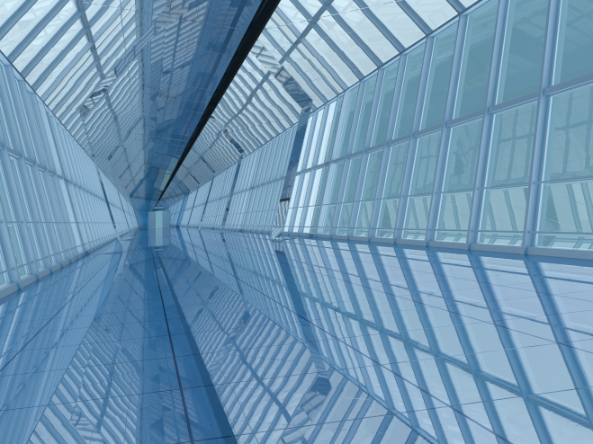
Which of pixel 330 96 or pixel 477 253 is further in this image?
pixel 330 96

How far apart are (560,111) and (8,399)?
3611 cm

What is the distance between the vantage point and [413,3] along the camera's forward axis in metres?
12.8

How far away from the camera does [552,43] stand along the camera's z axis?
1134 cm

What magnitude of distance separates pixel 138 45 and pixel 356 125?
33.9 ft

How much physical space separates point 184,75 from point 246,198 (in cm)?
2802

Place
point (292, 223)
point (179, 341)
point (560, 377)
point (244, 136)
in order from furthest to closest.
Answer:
point (244, 136)
point (292, 223)
point (179, 341)
point (560, 377)

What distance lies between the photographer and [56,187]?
21.6 meters

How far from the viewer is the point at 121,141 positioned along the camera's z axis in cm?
3260

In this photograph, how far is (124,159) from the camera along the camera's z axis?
42293mm

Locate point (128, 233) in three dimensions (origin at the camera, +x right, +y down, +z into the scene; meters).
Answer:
(-8.90, 0.44, 43.15)

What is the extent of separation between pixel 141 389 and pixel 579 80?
26.4ft

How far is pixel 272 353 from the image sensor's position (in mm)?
4963

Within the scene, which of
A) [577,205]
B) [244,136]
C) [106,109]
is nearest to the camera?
[106,109]

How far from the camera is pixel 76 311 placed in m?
8.25

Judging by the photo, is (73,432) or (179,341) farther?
(179,341)

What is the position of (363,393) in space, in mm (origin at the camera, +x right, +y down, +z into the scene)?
(296, 705, 3775)

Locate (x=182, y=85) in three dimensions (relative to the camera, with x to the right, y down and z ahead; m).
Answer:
(-2.64, -3.01, 17.57)

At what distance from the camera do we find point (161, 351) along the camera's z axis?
536 centimetres

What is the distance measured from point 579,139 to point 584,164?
1.14m

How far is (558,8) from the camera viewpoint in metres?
11.3

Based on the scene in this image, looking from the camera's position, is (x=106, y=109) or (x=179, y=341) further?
(x=106, y=109)

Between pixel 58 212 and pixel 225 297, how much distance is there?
1241 centimetres
